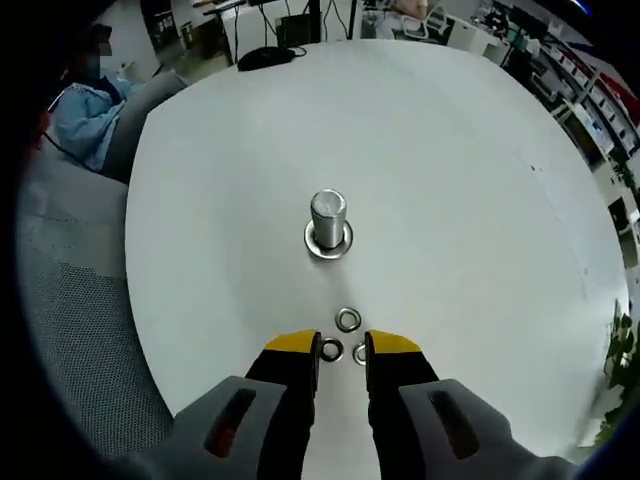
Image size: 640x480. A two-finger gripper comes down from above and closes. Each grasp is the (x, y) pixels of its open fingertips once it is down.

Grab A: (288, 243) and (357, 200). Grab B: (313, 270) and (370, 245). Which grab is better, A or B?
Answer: A

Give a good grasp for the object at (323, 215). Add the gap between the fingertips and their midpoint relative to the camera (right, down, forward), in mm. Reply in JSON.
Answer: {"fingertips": [[296, 226], [359, 228]], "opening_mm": 41, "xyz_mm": [-5, -7, 136]}

